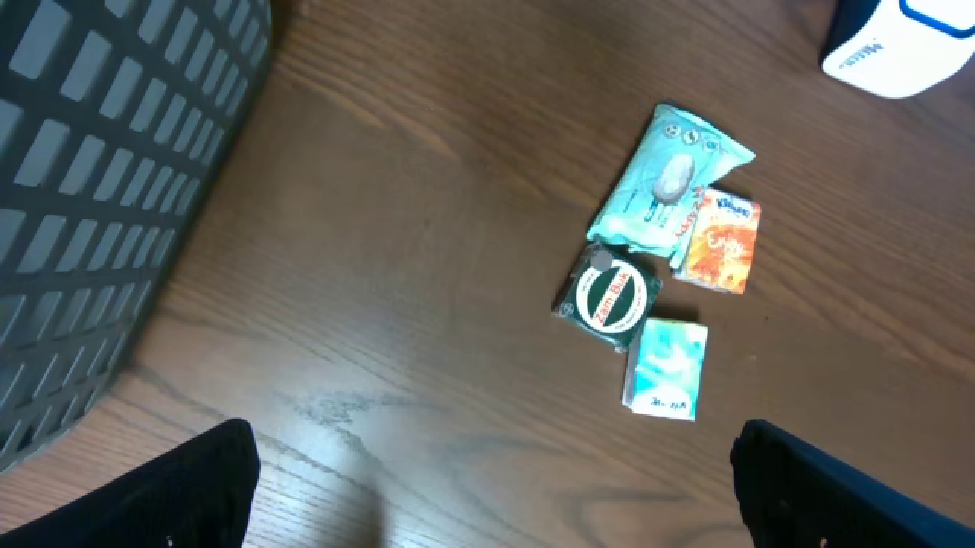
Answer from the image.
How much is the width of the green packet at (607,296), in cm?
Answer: 6.8 cm, roughly.
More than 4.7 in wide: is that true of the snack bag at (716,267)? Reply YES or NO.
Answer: NO.
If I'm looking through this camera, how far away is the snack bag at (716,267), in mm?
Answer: Depth: 381 mm.
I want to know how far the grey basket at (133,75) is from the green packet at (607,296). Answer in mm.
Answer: ~312 mm
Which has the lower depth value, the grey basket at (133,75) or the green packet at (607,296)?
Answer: Closer: the grey basket
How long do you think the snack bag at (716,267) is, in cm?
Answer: Approximately 7.3 cm.
